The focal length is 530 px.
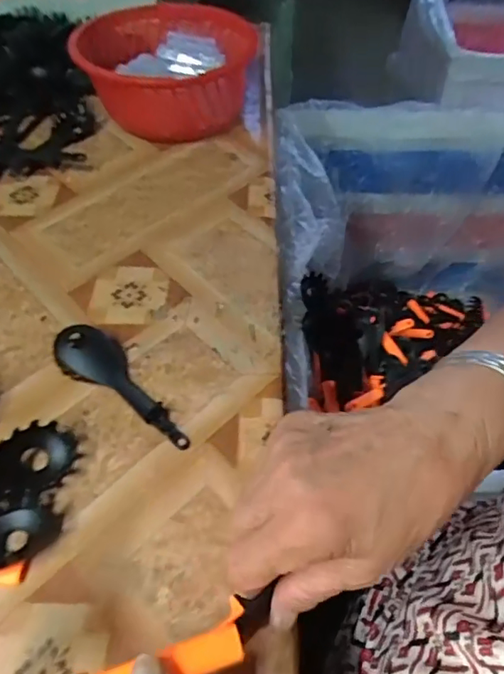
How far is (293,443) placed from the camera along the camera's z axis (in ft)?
0.800

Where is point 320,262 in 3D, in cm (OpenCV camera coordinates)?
(12.2, -13.2, 94.3)

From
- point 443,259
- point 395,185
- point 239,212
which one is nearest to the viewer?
point 239,212

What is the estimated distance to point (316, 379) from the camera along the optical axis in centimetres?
67.2

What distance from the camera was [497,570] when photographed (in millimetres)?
232

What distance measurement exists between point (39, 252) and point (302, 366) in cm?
34.0

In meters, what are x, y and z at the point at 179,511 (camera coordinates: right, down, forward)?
(-0.043, 0.103, 0.306)

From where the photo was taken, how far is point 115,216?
0.493 meters

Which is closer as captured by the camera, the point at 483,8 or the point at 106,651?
the point at 106,651

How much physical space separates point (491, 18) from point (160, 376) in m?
2.464

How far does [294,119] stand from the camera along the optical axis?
1.082 metres

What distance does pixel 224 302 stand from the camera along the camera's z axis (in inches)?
16.39

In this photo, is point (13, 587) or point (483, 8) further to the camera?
point (483, 8)

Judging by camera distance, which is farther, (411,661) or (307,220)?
(307,220)

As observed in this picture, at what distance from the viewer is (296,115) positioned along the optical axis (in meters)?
1.100

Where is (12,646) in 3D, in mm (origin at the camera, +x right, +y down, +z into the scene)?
(-120, 155, 259)

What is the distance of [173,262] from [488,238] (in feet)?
3.485

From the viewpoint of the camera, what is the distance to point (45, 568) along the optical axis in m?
0.284

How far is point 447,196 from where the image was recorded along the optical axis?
1.181 metres

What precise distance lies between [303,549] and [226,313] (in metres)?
0.226

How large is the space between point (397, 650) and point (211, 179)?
0.436 metres

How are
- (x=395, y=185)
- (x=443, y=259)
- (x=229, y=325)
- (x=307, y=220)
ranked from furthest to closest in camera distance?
(x=443, y=259) → (x=395, y=185) → (x=307, y=220) → (x=229, y=325)

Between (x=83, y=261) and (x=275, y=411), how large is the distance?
216mm
